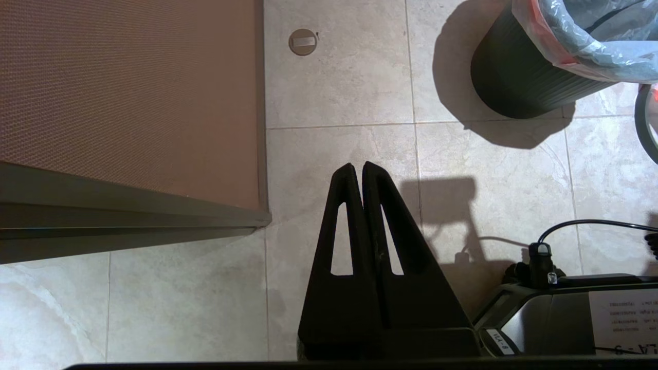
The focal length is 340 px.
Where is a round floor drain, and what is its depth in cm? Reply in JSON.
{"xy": [302, 41], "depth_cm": 70.8}
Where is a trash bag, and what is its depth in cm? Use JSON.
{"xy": [563, 21], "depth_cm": 39.7}
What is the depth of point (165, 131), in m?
0.264
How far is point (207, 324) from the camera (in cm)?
65.2
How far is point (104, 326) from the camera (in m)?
0.659
